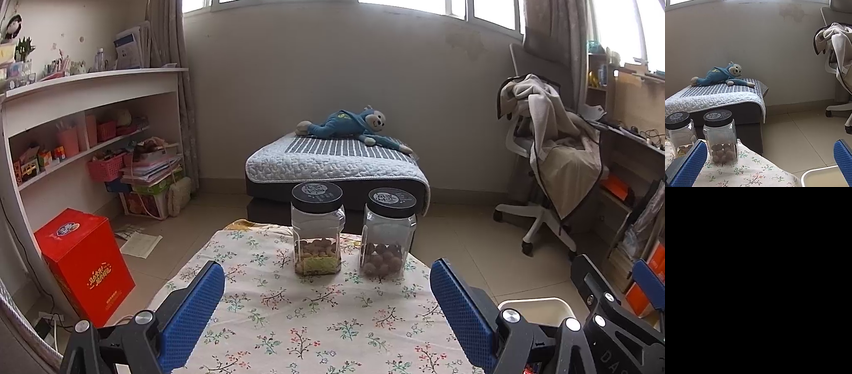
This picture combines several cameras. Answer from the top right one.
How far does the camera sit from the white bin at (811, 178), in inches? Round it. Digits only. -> 16
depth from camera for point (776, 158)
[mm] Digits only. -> 856
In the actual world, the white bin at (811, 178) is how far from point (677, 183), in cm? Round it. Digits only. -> 44
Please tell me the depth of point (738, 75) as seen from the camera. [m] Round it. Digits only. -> 1.08
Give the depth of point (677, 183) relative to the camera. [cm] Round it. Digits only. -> 7
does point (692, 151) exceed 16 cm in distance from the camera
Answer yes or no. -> No.
